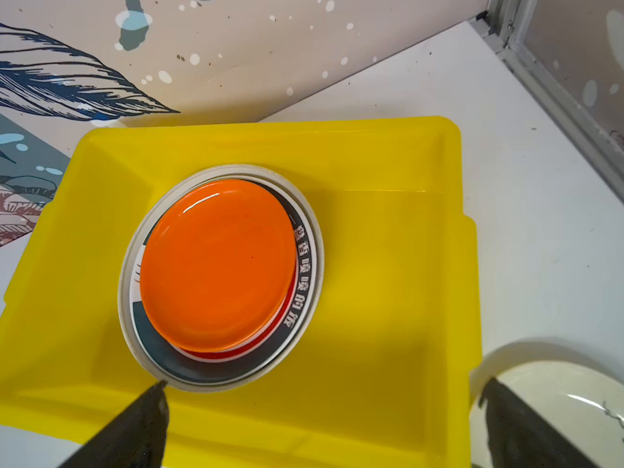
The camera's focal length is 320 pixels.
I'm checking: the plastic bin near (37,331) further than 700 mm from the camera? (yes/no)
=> no
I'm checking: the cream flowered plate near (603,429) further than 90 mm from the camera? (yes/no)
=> yes
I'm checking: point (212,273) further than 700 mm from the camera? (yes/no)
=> no
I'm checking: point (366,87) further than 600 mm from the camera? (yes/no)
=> no
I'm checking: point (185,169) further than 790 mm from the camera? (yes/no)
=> no
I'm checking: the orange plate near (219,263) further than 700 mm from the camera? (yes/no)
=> no
